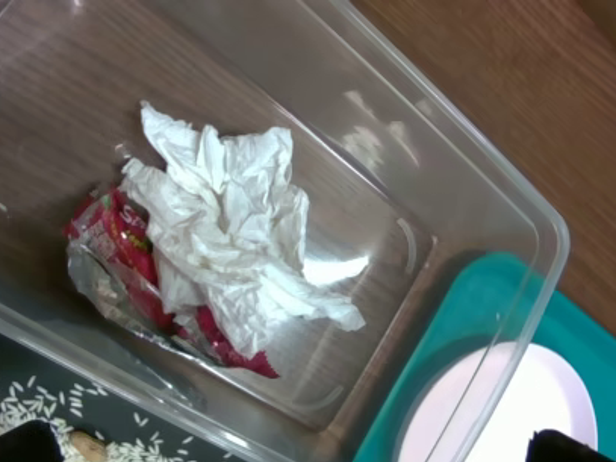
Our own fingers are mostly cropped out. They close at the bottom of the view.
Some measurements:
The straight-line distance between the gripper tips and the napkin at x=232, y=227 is 0.183 metres.
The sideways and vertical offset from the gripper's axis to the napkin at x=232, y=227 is 0.032 metres to the left and 0.021 metres down.
